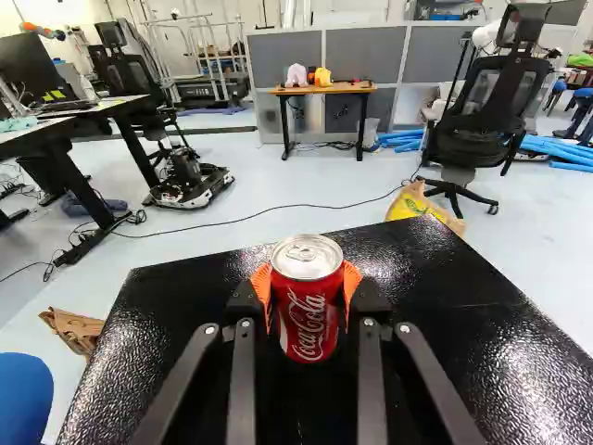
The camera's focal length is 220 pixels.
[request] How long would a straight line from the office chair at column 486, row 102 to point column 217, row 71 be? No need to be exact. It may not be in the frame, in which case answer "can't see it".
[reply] 4.9 meters.
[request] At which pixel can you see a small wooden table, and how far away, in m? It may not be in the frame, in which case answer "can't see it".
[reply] column 325, row 89, 2.1 meters
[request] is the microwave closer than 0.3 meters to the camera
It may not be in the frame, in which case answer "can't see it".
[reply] can't see it
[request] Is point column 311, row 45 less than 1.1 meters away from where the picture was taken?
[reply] No.
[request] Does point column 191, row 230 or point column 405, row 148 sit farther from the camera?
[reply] Point column 405, row 148.
